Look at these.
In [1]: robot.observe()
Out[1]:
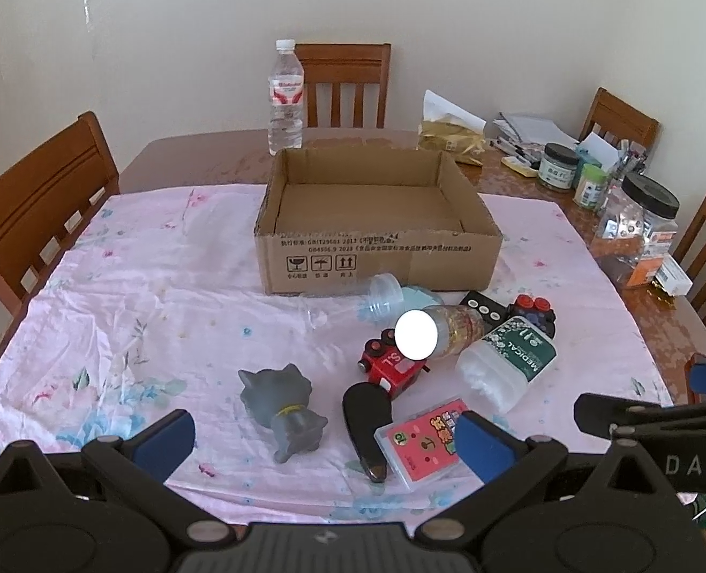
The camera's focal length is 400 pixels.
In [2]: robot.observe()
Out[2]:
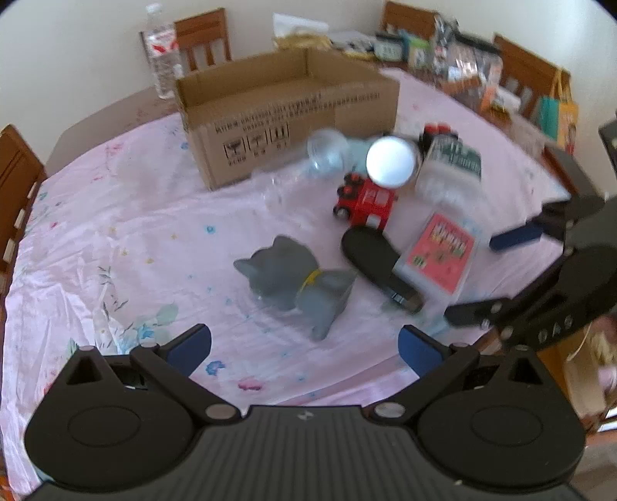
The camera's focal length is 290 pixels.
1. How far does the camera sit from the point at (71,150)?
0.413 metres
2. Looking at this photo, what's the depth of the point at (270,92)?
0.416 metres
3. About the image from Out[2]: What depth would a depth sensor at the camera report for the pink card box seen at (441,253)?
0.211 metres
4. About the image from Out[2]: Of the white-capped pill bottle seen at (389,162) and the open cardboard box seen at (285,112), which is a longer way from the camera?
The open cardboard box
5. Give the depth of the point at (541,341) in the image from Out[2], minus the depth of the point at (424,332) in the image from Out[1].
-0.199 metres
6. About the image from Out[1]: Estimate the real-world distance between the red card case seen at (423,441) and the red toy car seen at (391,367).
0.069 metres
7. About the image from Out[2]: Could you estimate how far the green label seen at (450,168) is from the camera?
0.237 metres
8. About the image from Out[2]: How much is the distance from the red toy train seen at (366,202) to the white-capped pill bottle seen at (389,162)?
0.040 metres
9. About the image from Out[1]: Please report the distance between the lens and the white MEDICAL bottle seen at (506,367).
0.307 metres
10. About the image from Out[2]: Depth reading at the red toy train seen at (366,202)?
0.230 metres
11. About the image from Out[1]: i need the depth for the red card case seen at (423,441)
0.279 metres
